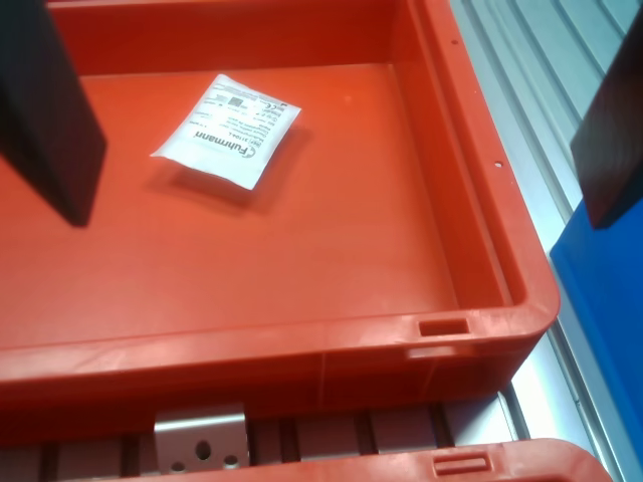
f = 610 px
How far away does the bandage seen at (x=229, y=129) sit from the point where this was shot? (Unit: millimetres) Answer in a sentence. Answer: Relative to the camera, the bandage seen at (x=229, y=129) sits at a depth of 394 mm.
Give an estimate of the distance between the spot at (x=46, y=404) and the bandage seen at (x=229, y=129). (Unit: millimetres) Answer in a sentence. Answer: In the real scene, the spot at (x=46, y=404) and the bandage seen at (x=229, y=129) are separated by 197 mm, point to point.
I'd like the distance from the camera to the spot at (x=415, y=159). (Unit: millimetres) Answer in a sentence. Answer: The depth at the spot at (x=415, y=159) is 433 mm.
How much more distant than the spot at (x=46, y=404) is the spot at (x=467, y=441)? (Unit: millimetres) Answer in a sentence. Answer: The additional distance from the camera to the spot at (x=467, y=441), beyond the spot at (x=46, y=404), is 47 mm.
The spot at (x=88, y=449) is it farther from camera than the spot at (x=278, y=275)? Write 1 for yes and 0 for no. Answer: 0
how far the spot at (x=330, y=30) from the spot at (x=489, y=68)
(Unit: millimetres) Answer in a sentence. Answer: The real-world distance between the spot at (x=330, y=30) and the spot at (x=489, y=68) is approximately 135 mm.
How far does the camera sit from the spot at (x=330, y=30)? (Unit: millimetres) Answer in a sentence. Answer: From where the picture was taken, the spot at (x=330, y=30) is about 459 mm away.
